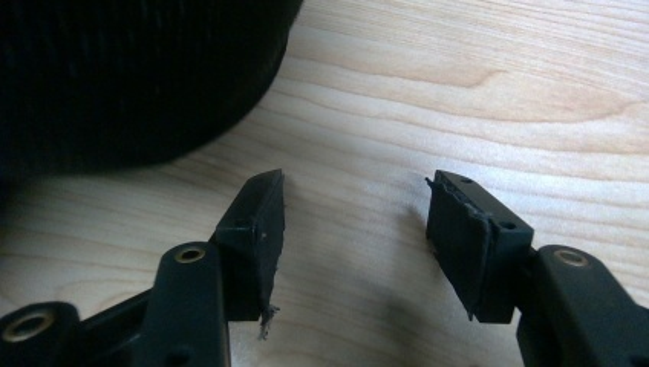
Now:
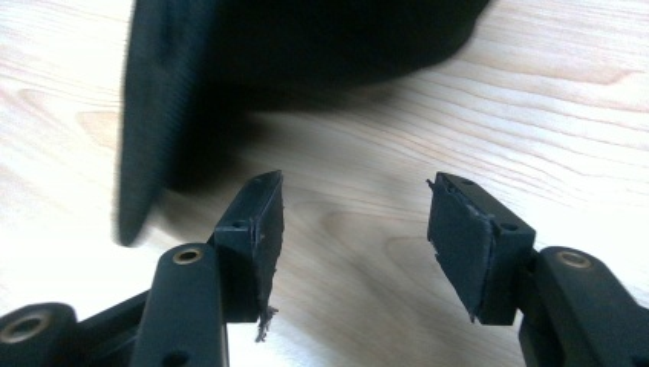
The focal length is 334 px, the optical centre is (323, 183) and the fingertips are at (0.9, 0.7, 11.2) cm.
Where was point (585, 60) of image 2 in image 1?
[448, 58]
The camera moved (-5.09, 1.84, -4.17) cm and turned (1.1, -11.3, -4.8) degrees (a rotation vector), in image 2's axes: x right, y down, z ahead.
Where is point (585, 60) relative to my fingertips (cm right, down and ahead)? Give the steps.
Match in image 1: (448, 58)
Lens distortion: small
With the camera's turn undone = (448, 58) rotated by (-1.1, 11.3, 4.8) degrees = (540, 67)
Parallax in x = 540 − 585 = -45 px
Pixels from centre = 540 − 323 = 217 px
Depth = (focal length × move right − pixels from centre × move ahead) ÷ parallax = (334 × (-5.09) − 217 × (-4.17)) ÷ (-45) = (-1700.06 − (-904.89)) ÷ (-45) = -795.17 ÷ (-45) = 17.7 cm
Right of the camera = (x − centre x) × depth ÷ focal length = (585 − 323) × 17.7 ÷ 334 = 13.9 cm
Down from the camera = (y − centre y) × depth ÷ focal length = (60 − 183) × 17.7 ÷ 334 = -6.5 cm
Offset = (right, down, depth) − fingertips = (13.9, -6.5, 17.7) − (0.9, 0.7, 11.2) = (13.0, -7.2, 6.5) cm
Between the fingers? no
